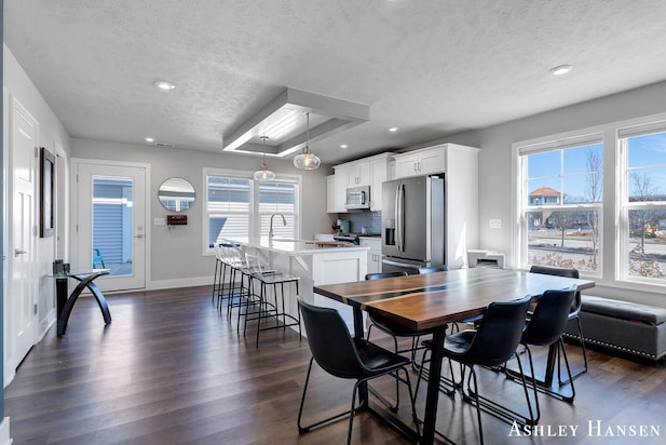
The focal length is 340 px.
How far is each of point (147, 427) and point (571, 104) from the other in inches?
192

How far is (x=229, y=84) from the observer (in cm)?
328

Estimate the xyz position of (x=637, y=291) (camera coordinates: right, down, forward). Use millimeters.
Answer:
(3035, 684, 3359)

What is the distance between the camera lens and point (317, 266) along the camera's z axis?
3521 mm

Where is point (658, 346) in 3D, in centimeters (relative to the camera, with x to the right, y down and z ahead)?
(272, 103, 281)

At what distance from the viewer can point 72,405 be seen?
224 centimetres

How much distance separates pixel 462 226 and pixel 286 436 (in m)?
3.75

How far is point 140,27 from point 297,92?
1399 millimetres

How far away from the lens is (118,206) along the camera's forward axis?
19.1 feet

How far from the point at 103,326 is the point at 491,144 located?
543 cm

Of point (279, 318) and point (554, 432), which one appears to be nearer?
point (554, 432)

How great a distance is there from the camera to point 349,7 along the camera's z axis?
2.08 metres

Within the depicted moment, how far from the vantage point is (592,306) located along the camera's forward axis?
3186 mm

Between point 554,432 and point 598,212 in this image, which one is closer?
point 554,432

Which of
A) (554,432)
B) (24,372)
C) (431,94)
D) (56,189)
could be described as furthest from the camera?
(56,189)

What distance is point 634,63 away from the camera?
2.79m

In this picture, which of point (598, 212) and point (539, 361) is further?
point (598, 212)

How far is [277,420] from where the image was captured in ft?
6.74

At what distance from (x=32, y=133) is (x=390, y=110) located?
366 centimetres

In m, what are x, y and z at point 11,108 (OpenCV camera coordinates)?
(-2.45, -0.87, 2.61)

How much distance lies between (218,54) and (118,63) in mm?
898

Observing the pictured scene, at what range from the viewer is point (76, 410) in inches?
85.6

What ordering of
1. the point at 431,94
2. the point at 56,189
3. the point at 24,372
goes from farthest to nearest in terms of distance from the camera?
the point at 56,189 > the point at 431,94 > the point at 24,372
